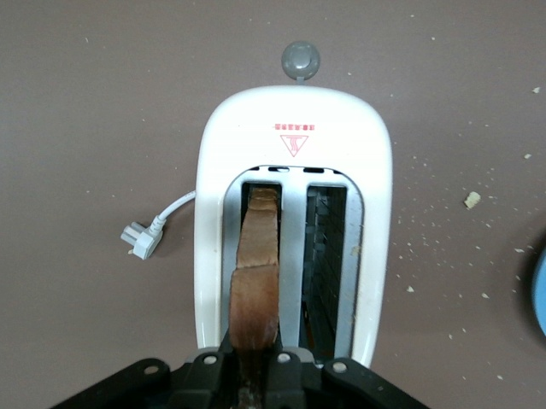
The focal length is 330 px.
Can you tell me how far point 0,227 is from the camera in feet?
1.228

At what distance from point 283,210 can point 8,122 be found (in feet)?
1.112

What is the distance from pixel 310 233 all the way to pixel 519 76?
0.298 meters

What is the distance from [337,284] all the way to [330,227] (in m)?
0.040

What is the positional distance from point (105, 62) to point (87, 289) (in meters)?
0.254

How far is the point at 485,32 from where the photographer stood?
13.36 inches

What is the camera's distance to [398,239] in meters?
0.372

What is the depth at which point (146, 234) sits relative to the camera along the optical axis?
1.134 ft

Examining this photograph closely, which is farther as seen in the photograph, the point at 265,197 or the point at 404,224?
the point at 404,224

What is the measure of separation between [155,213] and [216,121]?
0.203m

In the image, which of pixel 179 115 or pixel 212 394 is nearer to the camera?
pixel 212 394

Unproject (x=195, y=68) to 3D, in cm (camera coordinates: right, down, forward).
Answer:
(-8.1, -14.2, 34.7)

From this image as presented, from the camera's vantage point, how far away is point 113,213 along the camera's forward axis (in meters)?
0.371

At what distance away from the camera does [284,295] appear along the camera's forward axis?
0.705ft

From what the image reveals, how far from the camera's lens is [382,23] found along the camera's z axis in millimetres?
339

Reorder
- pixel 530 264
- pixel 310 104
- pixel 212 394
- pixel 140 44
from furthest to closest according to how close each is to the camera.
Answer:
pixel 530 264, pixel 140 44, pixel 310 104, pixel 212 394

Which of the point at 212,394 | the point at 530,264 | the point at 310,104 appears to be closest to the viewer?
the point at 212,394

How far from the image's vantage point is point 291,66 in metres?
0.207

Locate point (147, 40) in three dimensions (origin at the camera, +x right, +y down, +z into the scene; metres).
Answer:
(-0.130, -0.170, 0.343)

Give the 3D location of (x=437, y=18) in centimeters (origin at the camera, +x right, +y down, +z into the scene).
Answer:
(16.8, -19.1, 33.8)

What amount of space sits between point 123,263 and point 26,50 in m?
0.245

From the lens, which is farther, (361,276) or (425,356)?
(425,356)

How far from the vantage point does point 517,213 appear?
0.367 metres
